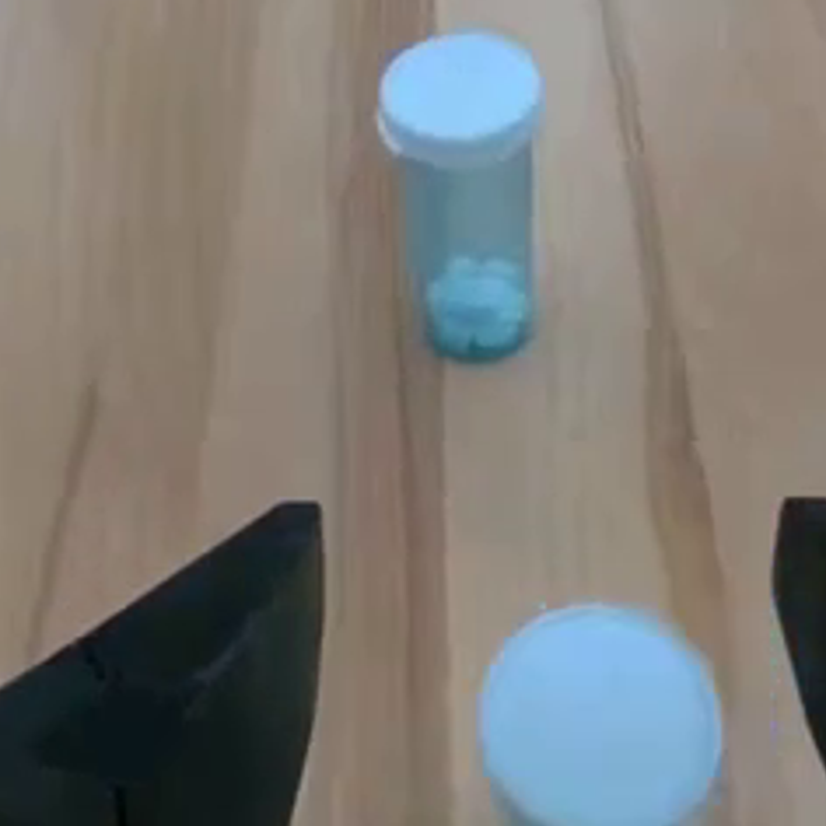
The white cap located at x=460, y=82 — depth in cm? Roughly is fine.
18 cm

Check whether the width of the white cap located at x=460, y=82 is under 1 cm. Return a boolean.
false

